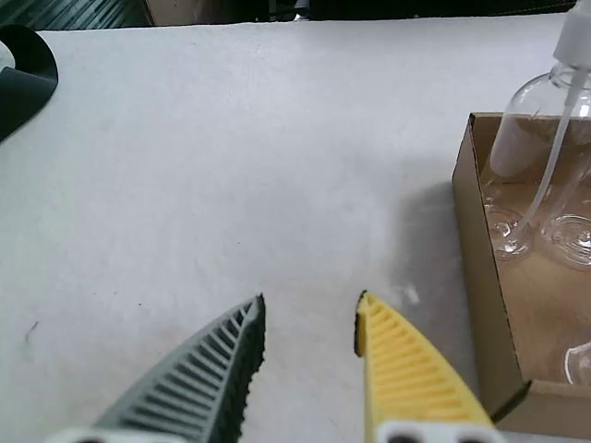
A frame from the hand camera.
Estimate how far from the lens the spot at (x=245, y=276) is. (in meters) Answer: 0.234 m
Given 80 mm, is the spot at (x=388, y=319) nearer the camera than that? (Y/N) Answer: N
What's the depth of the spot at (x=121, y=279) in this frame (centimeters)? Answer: 24.1 cm
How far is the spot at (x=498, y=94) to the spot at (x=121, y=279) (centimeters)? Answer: 29.8 cm
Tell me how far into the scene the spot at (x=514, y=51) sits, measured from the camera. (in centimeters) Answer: 35.7 cm
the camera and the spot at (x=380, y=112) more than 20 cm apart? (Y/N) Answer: Y
